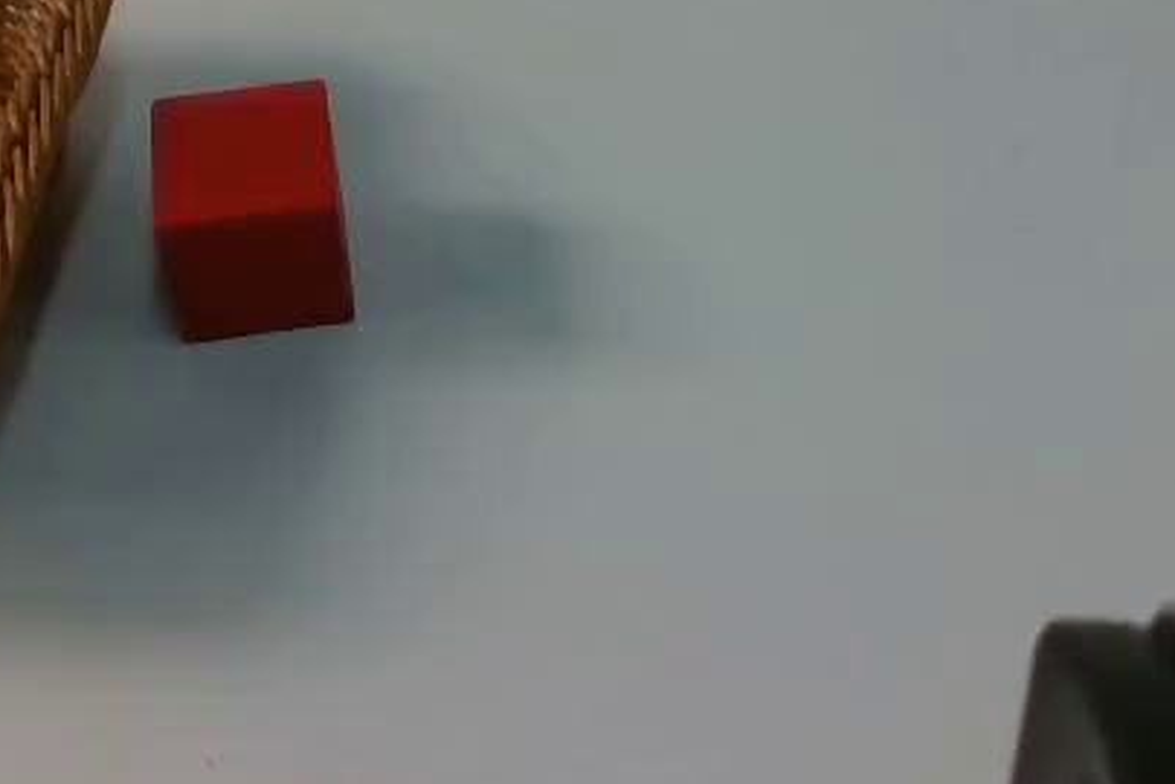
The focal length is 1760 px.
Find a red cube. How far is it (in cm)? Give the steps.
Pixel: (242, 158)
Endpoints: (232, 90), (262, 332)
Span in pixels = √((262 − 232)² + (332 − 90)²) = 244 px
Physical span ≈ 6.8 cm
Distance from the camera = focal length × physical span ÷ span in pixels = 1760 × 6.8 ÷ 244 = 49.0 cm
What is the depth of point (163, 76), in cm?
57.2
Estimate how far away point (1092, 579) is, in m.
0.434
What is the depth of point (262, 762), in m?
0.411
